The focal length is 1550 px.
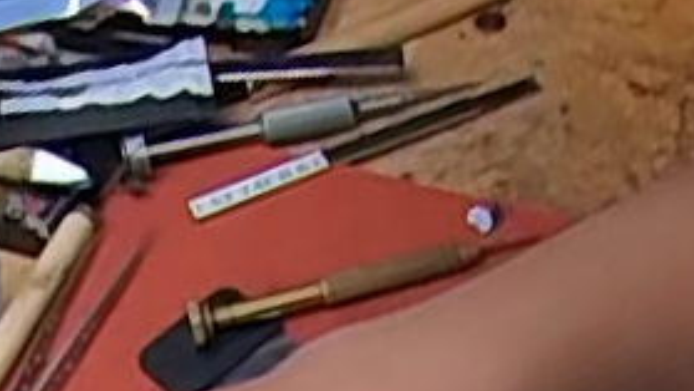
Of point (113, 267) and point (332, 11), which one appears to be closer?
point (113, 267)

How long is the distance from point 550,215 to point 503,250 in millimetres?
22

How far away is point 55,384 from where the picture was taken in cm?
46.0

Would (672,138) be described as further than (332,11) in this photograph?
No

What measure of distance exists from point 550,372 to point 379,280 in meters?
0.108

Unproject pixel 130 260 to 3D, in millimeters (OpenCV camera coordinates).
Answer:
(-69, 21, 491)

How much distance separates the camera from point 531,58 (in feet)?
1.774

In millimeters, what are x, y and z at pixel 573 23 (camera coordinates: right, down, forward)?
(78, -60, 549)

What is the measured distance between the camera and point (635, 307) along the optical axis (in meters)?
0.386

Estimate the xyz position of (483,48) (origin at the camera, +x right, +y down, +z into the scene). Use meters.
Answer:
(0.047, -0.051, 0.547)

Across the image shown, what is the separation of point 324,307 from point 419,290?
1.15 inches

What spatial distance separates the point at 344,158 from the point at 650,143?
0.318ft

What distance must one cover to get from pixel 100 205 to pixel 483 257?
0.124m

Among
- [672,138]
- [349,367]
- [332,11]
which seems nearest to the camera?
[349,367]

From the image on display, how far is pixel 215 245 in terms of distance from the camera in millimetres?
496

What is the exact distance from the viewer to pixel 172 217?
0.505 m

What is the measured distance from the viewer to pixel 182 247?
49.6 centimetres

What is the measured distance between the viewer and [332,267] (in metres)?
0.473

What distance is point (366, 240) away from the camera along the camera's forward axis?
0.485 metres

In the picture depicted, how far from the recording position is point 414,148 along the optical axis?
1.695ft

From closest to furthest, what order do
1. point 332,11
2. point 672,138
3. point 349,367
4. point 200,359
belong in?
point 349,367 < point 200,359 < point 672,138 < point 332,11

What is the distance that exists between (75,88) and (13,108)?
2.2cm
